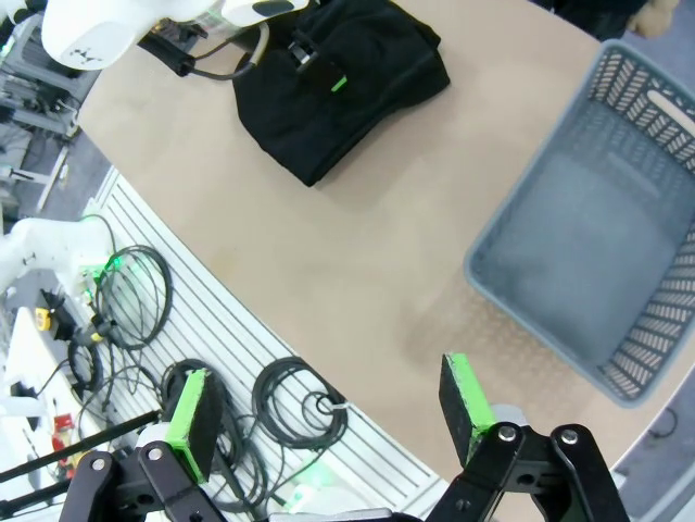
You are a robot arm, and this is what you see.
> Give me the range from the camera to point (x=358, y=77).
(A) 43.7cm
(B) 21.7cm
A
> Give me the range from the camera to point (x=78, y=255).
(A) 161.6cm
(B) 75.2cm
B
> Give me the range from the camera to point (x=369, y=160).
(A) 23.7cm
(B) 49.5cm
B
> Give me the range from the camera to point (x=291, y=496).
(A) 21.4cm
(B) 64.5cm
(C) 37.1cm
B
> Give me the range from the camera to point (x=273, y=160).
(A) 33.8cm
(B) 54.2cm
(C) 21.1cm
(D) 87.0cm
B
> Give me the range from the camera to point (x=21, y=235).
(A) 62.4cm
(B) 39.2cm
A
